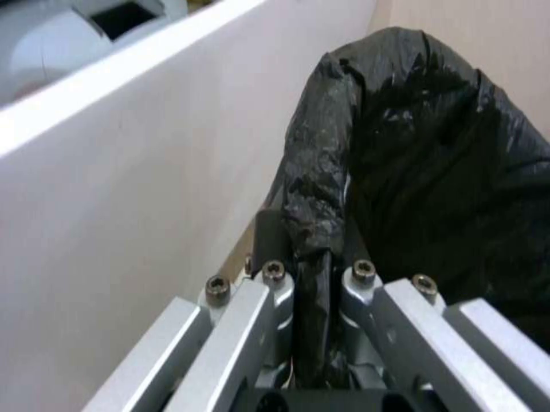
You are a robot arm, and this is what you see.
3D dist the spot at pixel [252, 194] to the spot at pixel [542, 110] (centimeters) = 116.9
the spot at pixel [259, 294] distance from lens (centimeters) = 8.4
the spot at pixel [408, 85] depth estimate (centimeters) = 14.6
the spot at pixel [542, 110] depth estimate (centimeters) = 103.7
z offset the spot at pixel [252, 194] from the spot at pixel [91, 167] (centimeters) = 40.7
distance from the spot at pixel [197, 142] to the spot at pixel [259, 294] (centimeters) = 26.7
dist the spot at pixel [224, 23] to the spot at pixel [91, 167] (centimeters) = 16.7
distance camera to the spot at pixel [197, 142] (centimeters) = 32.5
